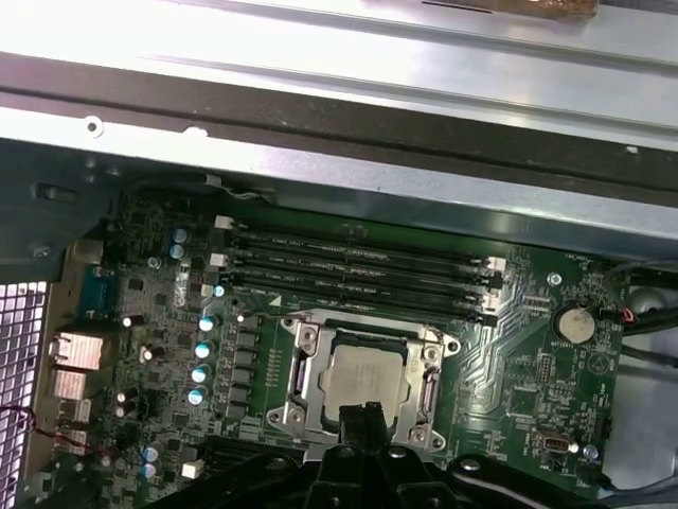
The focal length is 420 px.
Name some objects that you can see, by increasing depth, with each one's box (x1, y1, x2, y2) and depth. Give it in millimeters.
1. red wire: [0, 405, 113, 455], 204 mm
2. cylindrical capacitor: [143, 346, 165, 362], 229 mm
3. cylindrical capacitor: [114, 401, 137, 418], 231 mm
4. cylindrical capacitor: [191, 364, 210, 384], 232 mm
5. cylindrical capacitor: [142, 441, 164, 462], 232 mm
6. cylindrical capacitor: [198, 315, 221, 332], 232 mm
7. cylindrical capacitor: [195, 341, 214, 359], 232 mm
8. cylindrical capacitor: [188, 386, 208, 406], 232 mm
9. cylindrical capacitor: [141, 463, 158, 479], 232 mm
10. cylindrical capacitor: [168, 244, 185, 260], 232 mm
11. cylindrical capacitor: [172, 228, 189, 244], 233 mm
12. cylindrical capacitor: [122, 315, 145, 328], 234 mm
13. cylindrical capacitor: [115, 387, 139, 404], 235 mm
14. green motherboard: [79, 193, 623, 508], 237 mm
15. black RAM slot: [234, 232, 462, 276], 238 mm
16. black RAM slot: [234, 266, 482, 305], 238 mm
17. black RAM slot: [234, 248, 492, 286], 238 mm
18. black cable: [621, 345, 678, 369], 254 mm

